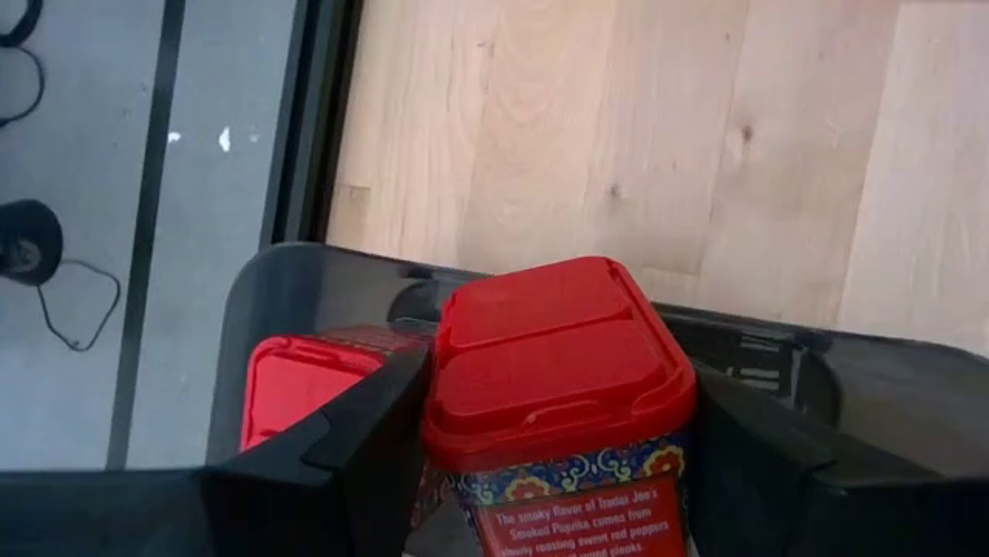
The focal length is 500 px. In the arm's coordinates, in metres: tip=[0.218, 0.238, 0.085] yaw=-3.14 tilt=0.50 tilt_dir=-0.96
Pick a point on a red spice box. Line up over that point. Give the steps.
Red spice box: at (552, 379)
Spot straight below the gripper: (545, 371)
Offset right in the picture ≈ 0.007 m
Offset up in the picture ≈ 0.001 m
Picture right, in the arm's axes = (cos(yaw), sin(yaw)) = (cos(-3.14), sin(-3.14)) = (-1.000, -0.002)
Picture up, in the arm's axes = (-sin(yaw), cos(yaw)) = (0.002, -1.000)
Move = offset right * picture right + offset up * picture up = 0.007 * (-1.000, -0.002) + 0.001 * (0.002, -1.000) = (-0.007, -0.001) m
Goal = tip + move = (0.218, 0.238) + (-0.007, -0.001) = (0.211, 0.237) m
Length of the move = sqrt((-0.007)^2 + (-0.001)^2) = 0.007 m
Lined up to begin with (within 0.02 m)? 0.007 < 0.02, so yes
